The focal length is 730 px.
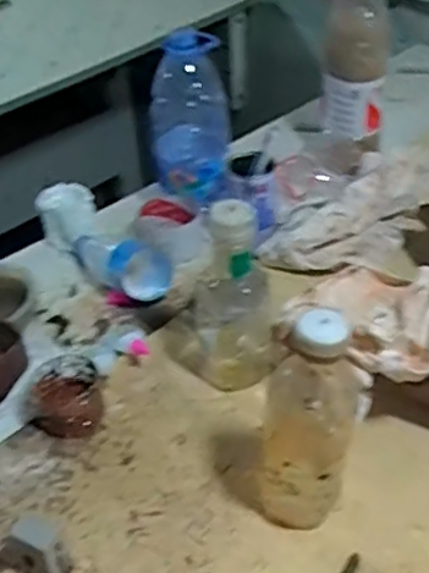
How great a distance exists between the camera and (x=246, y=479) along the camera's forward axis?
65.9 cm

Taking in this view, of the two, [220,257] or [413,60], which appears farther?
[413,60]

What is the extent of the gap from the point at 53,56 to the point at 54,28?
109 millimetres

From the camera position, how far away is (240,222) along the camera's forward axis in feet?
2.081

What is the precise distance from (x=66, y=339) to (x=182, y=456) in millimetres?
237

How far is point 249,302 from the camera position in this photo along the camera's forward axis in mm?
708

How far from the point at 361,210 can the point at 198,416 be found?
0.365m

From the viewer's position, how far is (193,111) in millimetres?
948

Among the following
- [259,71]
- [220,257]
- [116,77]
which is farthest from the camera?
[116,77]

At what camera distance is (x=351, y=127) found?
107.6cm

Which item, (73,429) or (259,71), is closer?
(73,429)

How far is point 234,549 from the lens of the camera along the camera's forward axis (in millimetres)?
605

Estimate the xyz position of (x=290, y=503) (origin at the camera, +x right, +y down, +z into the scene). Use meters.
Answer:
(0.062, 0.180, 0.594)

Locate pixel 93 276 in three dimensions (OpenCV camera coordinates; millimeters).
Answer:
(-146, -11, 899)

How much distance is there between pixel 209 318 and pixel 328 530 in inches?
8.66

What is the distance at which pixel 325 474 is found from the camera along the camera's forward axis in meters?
0.566

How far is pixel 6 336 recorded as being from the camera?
0.754 m

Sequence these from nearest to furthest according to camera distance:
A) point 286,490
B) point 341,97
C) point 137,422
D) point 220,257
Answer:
point 286,490 → point 220,257 → point 137,422 → point 341,97

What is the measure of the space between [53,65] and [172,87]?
623 millimetres

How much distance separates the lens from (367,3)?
96.6 centimetres

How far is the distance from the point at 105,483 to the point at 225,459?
11.2cm

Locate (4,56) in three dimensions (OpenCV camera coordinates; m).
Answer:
(-0.401, -0.437, 1.452)

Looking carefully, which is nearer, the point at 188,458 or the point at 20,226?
the point at 188,458
